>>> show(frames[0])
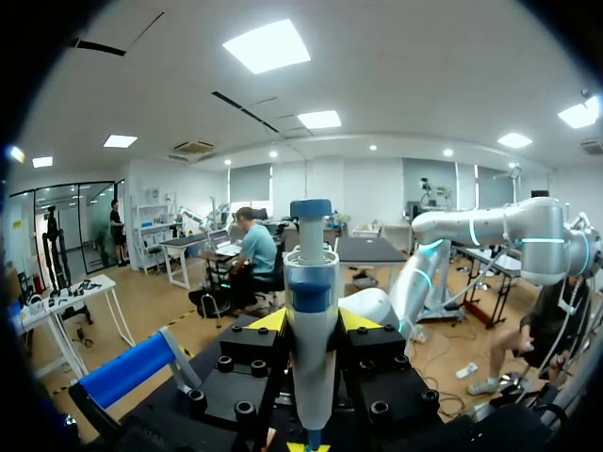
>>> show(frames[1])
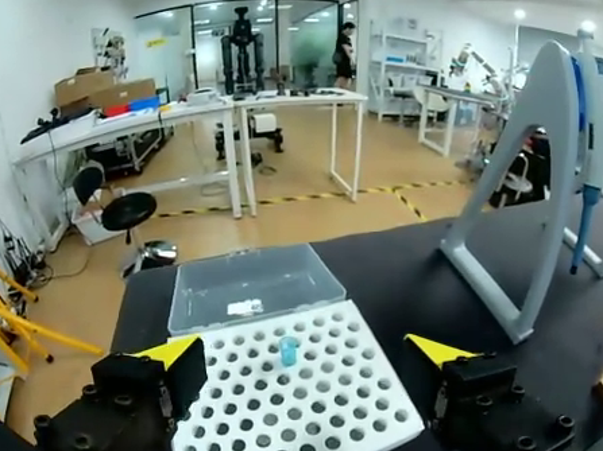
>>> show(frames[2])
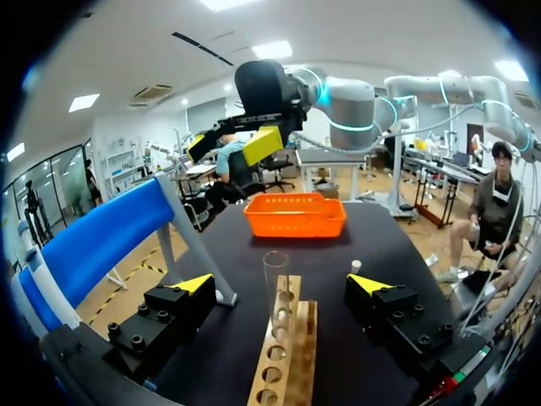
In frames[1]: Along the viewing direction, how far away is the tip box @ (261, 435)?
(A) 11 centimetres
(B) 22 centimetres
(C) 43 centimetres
(A) 11 centimetres
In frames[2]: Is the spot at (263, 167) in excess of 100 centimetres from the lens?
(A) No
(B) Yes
(B) Yes
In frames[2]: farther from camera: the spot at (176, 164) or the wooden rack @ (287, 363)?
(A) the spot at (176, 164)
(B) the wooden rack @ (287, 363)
(A) the spot at (176, 164)
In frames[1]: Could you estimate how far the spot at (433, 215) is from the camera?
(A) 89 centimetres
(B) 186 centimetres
(B) 186 centimetres
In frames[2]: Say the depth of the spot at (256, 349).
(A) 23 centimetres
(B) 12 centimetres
(A) 23 centimetres
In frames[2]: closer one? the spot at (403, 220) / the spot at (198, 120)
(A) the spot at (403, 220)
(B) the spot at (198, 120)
(A) the spot at (403, 220)
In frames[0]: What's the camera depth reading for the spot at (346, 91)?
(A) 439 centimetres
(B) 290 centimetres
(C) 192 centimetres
(C) 192 centimetres
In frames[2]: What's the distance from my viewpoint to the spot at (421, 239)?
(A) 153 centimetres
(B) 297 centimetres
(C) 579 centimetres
(A) 153 centimetres
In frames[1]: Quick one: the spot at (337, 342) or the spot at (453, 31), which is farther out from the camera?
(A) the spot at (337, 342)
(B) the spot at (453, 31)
(B) the spot at (453, 31)
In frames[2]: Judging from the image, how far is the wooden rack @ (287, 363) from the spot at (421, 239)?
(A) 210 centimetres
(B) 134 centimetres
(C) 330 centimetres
(A) 210 centimetres
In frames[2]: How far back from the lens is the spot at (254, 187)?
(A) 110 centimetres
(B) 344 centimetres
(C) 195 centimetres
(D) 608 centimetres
(C) 195 centimetres
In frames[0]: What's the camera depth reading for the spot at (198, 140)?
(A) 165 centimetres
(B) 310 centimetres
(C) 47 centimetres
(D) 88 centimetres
(B) 310 centimetres
